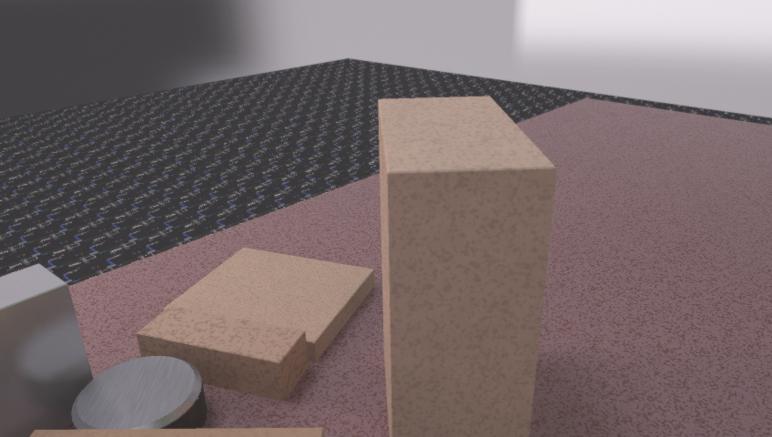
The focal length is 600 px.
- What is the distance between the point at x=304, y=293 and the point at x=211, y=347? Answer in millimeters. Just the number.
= 121
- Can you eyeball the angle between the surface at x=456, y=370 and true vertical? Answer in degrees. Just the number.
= 0
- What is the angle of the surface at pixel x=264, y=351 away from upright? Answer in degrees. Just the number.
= 90
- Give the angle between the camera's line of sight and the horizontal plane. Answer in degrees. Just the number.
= 24
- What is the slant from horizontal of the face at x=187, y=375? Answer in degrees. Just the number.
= 0
